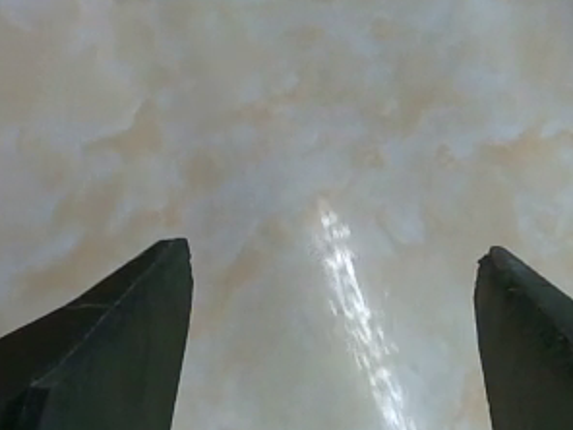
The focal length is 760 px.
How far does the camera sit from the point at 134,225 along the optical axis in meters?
0.243

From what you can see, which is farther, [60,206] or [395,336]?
[395,336]

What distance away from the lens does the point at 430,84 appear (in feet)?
0.917

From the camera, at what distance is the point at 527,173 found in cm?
28.8

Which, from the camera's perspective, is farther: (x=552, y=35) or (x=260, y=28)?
(x=552, y=35)

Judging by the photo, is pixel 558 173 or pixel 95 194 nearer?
pixel 95 194

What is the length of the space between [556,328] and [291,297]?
160 millimetres

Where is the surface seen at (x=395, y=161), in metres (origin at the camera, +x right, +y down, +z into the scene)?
(0.040, -0.019, 0.272)

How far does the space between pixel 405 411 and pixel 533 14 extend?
163 mm

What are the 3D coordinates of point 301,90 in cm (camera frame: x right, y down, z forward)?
(0.5, -4.4, 26.4)

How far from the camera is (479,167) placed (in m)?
0.282

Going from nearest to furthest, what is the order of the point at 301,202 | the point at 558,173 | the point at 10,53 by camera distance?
the point at 10,53 → the point at 301,202 → the point at 558,173

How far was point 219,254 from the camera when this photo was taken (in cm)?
25.0

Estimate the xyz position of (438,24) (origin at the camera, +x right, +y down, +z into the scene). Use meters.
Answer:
(0.058, -0.073, 0.283)

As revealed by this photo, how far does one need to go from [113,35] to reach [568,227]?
0.184 m

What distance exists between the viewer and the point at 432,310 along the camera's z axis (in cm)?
27.0

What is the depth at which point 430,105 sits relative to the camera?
279 mm

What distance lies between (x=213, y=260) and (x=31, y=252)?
0.056 meters

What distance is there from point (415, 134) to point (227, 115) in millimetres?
70

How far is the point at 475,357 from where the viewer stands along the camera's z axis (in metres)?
0.273

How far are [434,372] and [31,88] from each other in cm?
16.5

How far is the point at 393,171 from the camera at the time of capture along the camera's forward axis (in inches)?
10.68

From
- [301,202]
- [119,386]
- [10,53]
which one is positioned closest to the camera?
[119,386]
